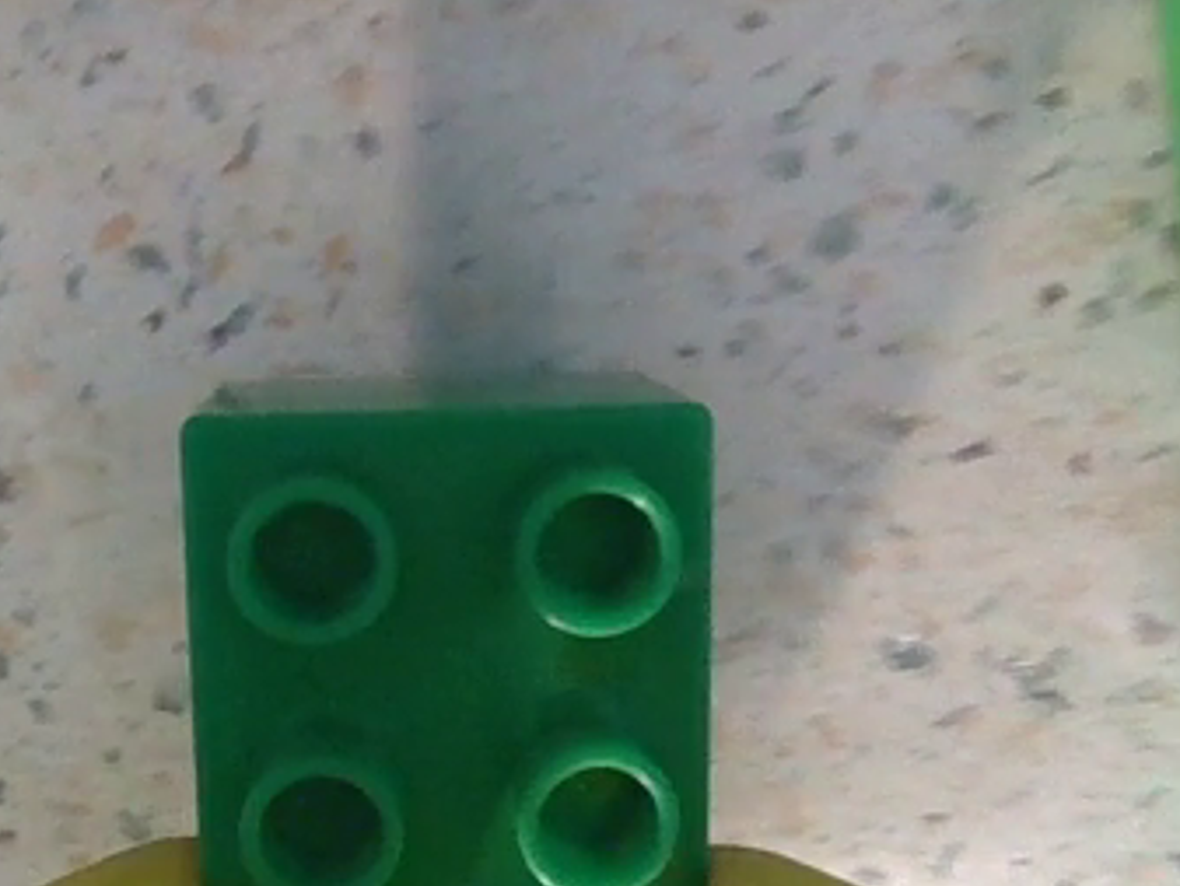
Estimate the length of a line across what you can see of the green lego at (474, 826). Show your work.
Physical span ≈ 3.1 cm
Opposite edges: (201, 826), (705, 826)
Span in the image = 705 − 201 = 504 px
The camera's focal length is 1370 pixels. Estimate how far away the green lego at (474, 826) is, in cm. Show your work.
Distance from the camera = focal length × physical span / span in the image = 1370 × 3.1 / 504 = 8.4 cm
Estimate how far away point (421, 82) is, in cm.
10.5
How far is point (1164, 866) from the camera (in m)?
0.117
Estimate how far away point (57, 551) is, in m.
0.108
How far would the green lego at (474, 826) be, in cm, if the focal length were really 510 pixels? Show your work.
Distance from the camera = focal length × physical span / span in the image = 510 × 3.1 / 504 = 3.1 cm
